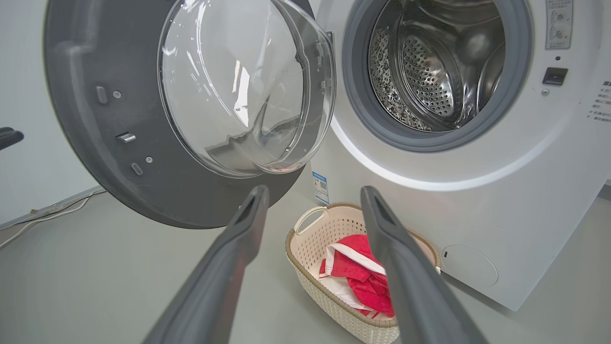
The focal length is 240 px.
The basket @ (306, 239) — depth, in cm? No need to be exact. Around 55 cm
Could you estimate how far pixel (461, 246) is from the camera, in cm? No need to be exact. Around 47 cm
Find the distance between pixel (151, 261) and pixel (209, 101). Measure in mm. Around 623 mm
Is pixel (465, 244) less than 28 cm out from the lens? Nope
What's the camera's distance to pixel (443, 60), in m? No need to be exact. Around 0.67 m
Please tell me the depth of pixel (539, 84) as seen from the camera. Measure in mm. Around 293 mm
